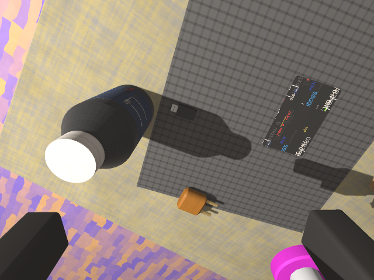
what is distance of the spot at pixel 27,118 to the camera
Reply in plain English. Answer: 24.0cm or so.
If I drew a straight line from the card at 300,115 to the plug at 184,111, how long would it be? Reply in plain English. Answer: It's about 13.3cm.
From where this photo was taken, how far away is the card at 300,115? Reply in plain English. Answer: The card at 300,115 sits about 22.9cm away.
How far into the scene is the spot at pixel 369,106, counting from the camera? Reply in plain English. Answer: Estimated at 22.4cm.
Estimate how far from the lens the plug at 184,111 is. Reply in plain English. Answer: Maybe 22.4cm.
In the actual world, the bottle at 100,133 is how far from the spot at pixel 207,96? Reply in plain English. Answer: Straight line: 13.0cm.
